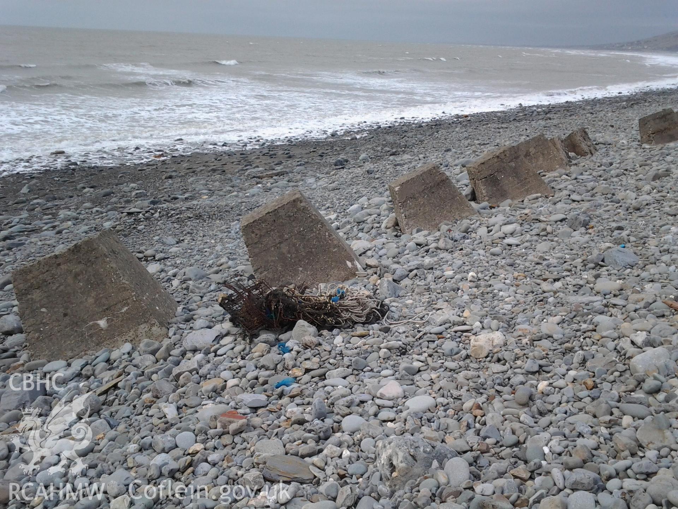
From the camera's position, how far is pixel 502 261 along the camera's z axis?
435cm

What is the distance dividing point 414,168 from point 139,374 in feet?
19.7

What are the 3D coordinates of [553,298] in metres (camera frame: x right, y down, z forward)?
(1.47, 0.30, 3.57)

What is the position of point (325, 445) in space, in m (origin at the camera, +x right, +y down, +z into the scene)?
(-0.06, 0.91, 2.48)

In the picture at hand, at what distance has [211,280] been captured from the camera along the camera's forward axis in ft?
16.4

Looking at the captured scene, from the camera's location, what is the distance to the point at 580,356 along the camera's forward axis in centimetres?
284

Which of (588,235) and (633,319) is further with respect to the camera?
(588,235)

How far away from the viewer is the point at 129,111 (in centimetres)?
1484

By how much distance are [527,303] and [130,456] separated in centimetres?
262

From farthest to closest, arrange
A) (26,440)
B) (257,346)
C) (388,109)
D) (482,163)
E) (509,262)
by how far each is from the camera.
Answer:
1. (388,109)
2. (482,163)
3. (509,262)
4. (257,346)
5. (26,440)

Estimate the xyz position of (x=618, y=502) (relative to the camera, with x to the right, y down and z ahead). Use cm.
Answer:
(102, 90, 189)

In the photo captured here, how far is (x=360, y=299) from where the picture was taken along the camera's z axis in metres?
3.79

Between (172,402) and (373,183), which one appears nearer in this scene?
(172,402)

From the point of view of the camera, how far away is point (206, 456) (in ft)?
8.28

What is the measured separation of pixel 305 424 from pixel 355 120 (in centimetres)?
1303

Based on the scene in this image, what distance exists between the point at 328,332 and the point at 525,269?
5.55ft

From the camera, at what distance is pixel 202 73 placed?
2500 cm

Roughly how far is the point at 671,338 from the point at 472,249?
2.08m

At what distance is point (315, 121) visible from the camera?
14477 millimetres

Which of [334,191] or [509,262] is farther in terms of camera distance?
[334,191]

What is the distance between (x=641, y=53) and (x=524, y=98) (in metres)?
61.7

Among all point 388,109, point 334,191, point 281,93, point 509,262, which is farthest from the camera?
point 281,93

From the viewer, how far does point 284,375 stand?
10.5 ft
